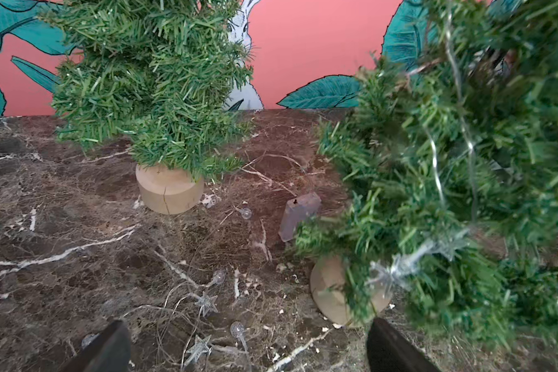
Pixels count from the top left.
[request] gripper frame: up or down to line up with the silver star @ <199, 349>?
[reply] down
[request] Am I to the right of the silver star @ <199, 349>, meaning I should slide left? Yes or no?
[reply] yes
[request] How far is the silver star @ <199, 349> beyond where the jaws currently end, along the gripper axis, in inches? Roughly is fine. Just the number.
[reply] 6
